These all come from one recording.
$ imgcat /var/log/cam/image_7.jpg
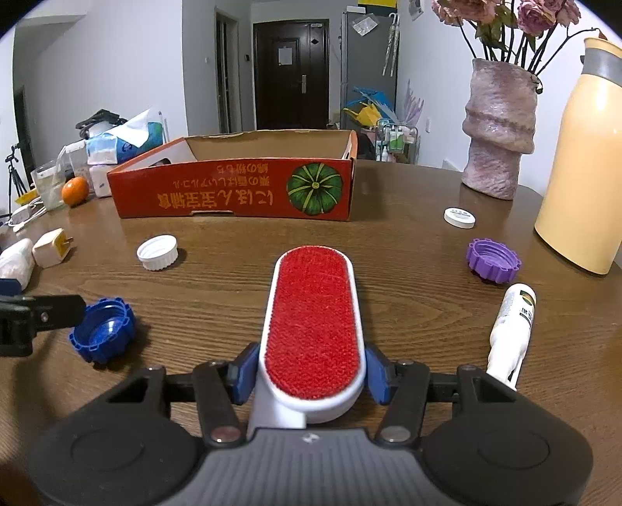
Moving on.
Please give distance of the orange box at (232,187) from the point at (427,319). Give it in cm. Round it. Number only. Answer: 24
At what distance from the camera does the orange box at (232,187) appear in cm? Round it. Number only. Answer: 30
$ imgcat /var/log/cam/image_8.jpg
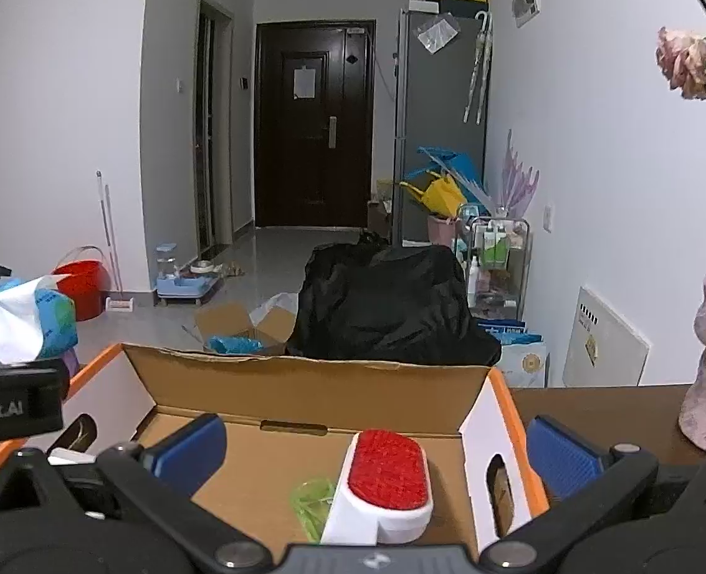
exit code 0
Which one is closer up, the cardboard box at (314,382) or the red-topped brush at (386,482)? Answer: red-topped brush
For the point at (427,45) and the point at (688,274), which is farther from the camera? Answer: point at (427,45)
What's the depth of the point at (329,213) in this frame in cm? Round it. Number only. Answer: 462
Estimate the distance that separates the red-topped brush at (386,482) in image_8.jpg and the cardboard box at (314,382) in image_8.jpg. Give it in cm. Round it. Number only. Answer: 14
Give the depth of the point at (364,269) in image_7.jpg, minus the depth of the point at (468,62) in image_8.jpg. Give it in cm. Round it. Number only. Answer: -228
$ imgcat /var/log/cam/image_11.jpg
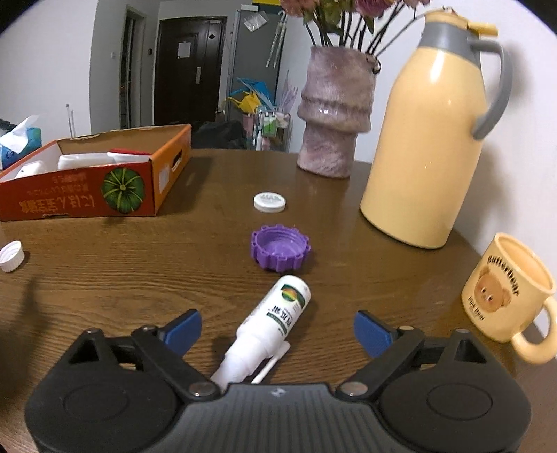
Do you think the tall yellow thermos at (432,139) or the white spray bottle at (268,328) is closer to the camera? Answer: white spray bottle
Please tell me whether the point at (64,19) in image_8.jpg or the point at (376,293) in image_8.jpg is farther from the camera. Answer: point at (64,19) in image_8.jpg
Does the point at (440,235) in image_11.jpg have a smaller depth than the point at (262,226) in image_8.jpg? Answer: Yes
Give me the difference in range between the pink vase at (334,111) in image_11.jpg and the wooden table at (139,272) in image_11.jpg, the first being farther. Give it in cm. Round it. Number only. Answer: 16
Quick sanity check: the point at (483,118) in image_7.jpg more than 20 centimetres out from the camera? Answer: Yes
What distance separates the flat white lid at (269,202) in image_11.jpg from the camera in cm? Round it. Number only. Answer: 32
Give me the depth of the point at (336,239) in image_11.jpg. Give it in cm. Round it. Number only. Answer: 29
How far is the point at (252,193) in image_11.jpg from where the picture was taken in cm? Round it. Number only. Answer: 36
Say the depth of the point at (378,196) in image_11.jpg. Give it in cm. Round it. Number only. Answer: 31
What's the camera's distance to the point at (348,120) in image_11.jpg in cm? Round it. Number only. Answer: 38
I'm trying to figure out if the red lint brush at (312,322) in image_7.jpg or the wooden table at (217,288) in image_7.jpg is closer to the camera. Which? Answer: red lint brush
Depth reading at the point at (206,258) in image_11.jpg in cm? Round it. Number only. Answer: 24
